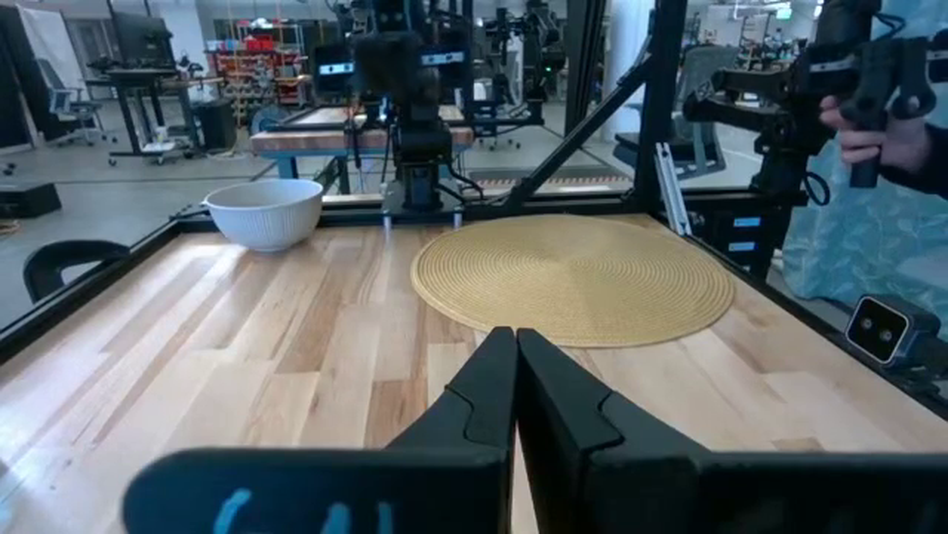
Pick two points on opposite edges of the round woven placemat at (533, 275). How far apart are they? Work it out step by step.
Actual span ≈ 36.7 cm
Endpoints: (416, 260), (730, 301)
Span in the image = √((730 - 416)² + (301 - 260)²) = 317 px
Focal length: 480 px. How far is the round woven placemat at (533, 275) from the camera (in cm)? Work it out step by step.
Depth = focal length · actual span / span in the image = 480 · 36.7 / 317 = 55.6 cm
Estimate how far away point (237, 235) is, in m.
0.63
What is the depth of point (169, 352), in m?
0.44
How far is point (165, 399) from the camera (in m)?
0.38
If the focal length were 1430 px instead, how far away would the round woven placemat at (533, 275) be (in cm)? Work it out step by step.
Depth = focal length · actual span / span in the image = 1430 · 36.7 / 317 = 165.6 cm
